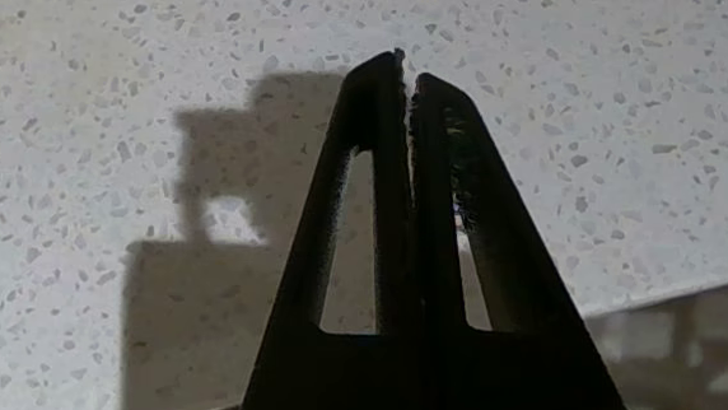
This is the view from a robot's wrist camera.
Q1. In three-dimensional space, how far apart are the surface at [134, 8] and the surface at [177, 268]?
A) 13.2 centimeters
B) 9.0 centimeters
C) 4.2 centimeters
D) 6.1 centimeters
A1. B

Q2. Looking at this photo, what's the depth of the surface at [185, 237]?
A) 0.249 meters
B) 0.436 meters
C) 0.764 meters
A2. A

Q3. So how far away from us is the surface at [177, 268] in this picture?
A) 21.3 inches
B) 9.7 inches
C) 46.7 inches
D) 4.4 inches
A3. B

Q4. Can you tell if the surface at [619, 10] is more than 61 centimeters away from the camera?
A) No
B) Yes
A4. A

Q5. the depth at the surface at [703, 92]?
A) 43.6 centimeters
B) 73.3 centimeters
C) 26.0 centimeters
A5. C

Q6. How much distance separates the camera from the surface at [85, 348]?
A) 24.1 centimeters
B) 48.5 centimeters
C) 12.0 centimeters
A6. A

